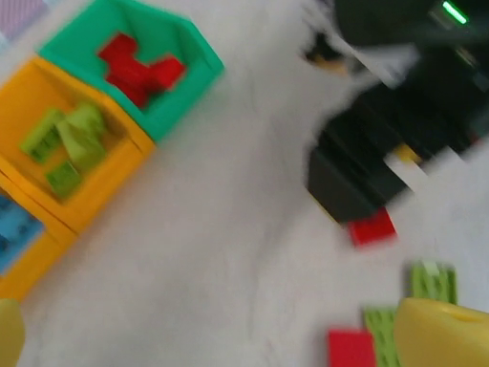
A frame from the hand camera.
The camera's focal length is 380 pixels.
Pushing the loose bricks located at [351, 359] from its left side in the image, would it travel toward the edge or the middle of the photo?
the edge
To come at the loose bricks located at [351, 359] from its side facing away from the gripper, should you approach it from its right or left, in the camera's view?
right
